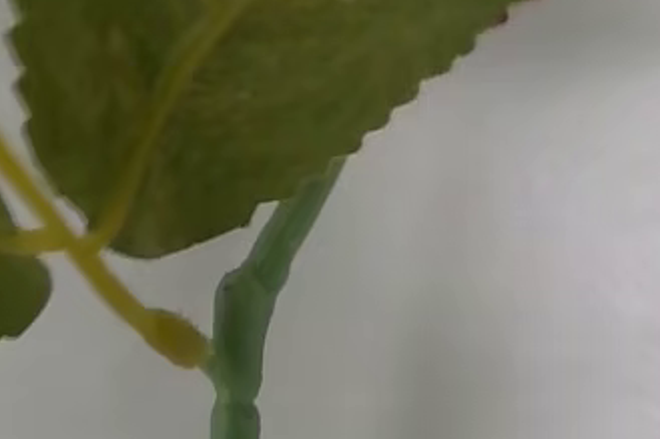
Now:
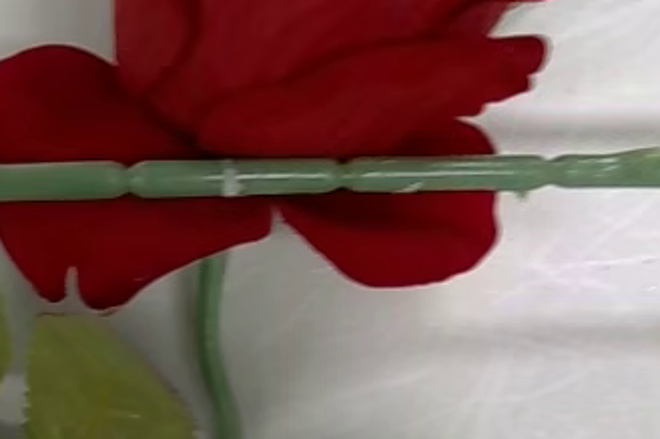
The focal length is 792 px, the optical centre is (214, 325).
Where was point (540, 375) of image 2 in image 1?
out of view
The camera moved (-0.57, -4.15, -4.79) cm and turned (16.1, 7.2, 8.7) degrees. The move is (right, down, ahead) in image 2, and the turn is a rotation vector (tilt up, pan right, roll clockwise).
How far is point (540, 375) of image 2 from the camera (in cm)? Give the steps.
Same point in image 1: out of view, so can't triangulate
Depth by eye ≈ 15.9 cm
